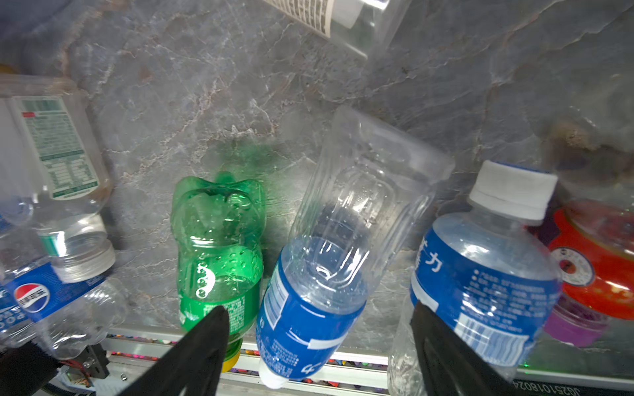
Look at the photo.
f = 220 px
(1) The blue label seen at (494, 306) stays where it is. Does the green bottle need to be moved left or right to reach it?
Solution: right
(2) Up or down in the image: which way must the blue label move to reach the green bottle?
Solution: up
(3) Would 10 cm of travel straight ahead put the fingertips further forward than the green bottle?
Solution: yep
